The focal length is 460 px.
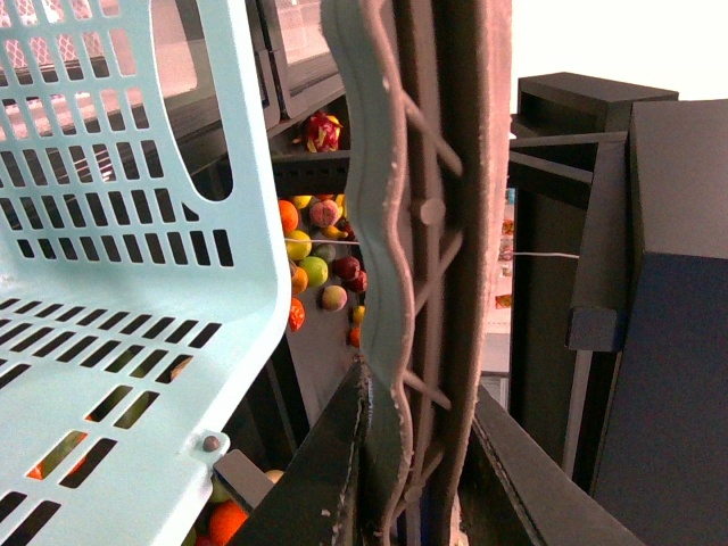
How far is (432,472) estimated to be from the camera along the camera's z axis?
0.074m

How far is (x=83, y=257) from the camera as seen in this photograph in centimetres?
29.6

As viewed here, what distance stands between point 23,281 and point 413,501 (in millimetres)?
339

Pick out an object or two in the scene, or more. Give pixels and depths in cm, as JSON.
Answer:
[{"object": "pale blue basket", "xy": [114, 284], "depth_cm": 29.7}]

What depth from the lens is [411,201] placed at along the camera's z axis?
0.217 feet

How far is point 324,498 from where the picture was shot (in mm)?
62

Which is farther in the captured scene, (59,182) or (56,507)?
(59,182)

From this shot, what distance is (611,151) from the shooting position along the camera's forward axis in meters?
0.515

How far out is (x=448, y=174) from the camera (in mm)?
67

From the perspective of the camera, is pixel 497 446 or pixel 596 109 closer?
pixel 497 446

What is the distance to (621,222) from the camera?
0.361m

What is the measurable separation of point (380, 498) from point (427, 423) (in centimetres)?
1.5

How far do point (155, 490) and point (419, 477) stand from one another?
147mm

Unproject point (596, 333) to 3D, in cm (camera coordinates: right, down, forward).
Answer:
(13.7, 3.3, 26.4)

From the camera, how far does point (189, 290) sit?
0.938 feet

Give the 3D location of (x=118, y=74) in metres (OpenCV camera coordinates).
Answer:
(-0.128, -0.107, 0.236)

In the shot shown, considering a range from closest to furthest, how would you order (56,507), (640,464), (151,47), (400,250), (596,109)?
(400,250), (56,507), (151,47), (640,464), (596,109)

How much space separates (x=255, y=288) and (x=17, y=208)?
0.161 meters
